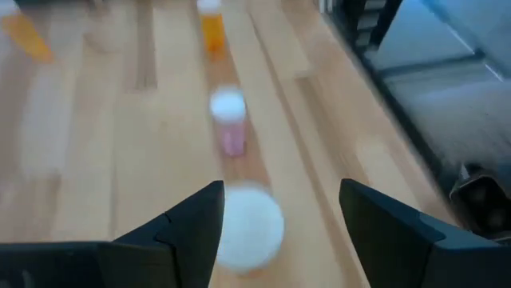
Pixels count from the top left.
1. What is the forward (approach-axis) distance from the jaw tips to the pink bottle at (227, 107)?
Roughly 3.8 in.
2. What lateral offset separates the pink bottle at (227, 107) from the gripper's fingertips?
Looks like 1.3 in left.
